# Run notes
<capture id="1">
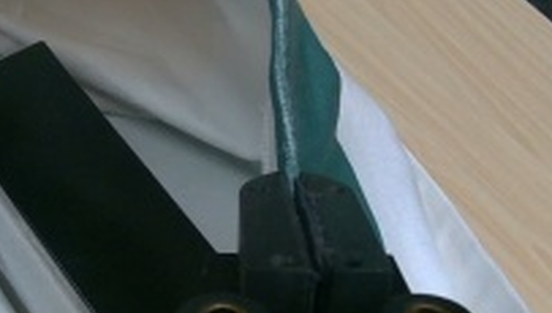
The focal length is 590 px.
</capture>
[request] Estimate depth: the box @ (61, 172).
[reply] about 21.5 cm
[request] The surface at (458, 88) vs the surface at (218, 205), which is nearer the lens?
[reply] the surface at (218, 205)
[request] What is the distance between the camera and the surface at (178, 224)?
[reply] about 21.4 cm
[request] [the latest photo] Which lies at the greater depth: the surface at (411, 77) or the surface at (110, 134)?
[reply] the surface at (411, 77)
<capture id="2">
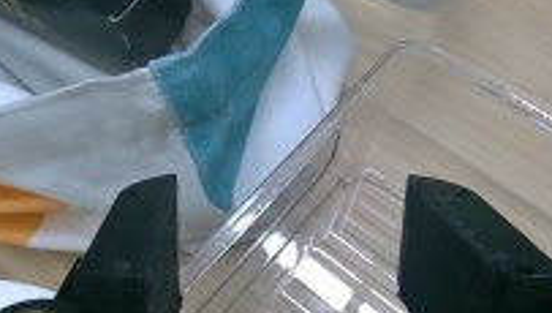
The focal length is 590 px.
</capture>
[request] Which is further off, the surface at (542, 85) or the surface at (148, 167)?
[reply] the surface at (542, 85)
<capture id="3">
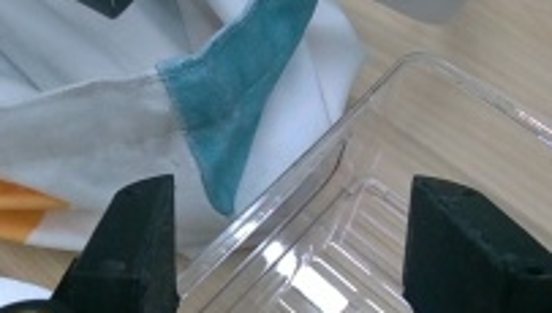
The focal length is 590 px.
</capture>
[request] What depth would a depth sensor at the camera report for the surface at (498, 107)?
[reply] about 29.9 cm
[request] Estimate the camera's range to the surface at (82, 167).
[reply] about 18.1 cm
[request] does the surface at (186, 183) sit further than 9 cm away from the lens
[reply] yes
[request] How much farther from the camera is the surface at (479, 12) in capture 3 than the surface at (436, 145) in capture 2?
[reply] 5.8 cm
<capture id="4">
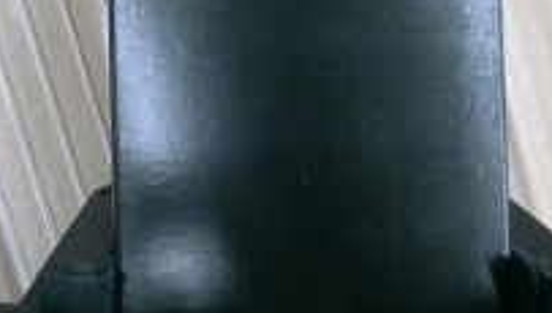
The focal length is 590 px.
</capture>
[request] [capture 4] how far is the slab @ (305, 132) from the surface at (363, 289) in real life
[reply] about 2.1 cm
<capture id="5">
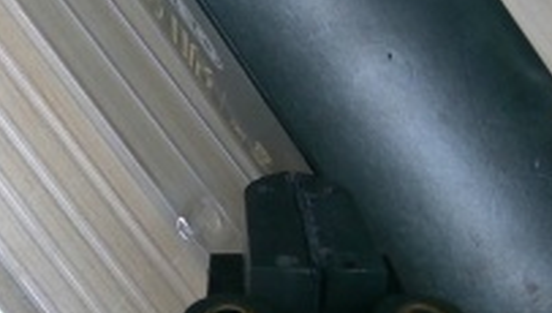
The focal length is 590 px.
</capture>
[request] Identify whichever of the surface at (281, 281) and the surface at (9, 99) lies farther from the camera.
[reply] the surface at (9, 99)
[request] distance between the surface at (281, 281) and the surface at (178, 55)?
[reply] about 9.9 cm
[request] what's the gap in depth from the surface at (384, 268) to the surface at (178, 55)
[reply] about 8.4 cm
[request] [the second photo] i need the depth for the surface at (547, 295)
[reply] about 7.2 cm
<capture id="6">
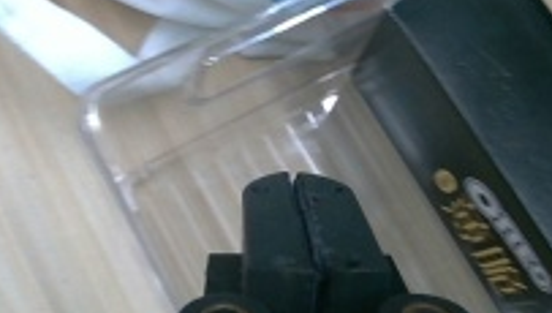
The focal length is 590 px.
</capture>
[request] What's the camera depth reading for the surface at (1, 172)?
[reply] about 21.7 cm
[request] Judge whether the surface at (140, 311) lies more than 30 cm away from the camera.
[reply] no
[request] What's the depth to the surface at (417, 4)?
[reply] about 19.0 cm
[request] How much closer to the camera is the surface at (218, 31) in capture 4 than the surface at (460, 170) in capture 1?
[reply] 26.8 cm
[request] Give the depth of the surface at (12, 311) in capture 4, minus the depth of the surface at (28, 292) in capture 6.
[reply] -13.6 cm
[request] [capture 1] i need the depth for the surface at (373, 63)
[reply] about 37.2 cm
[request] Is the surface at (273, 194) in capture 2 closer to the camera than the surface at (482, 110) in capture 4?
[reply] no
